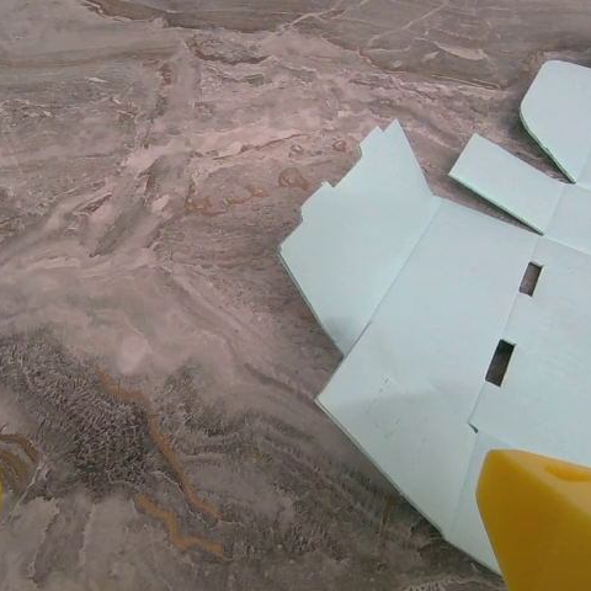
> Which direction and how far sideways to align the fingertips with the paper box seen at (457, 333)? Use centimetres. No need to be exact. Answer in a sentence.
My estimate is 8 cm right.
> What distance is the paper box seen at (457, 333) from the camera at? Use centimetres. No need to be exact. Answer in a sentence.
I'd estimate 17 cm.
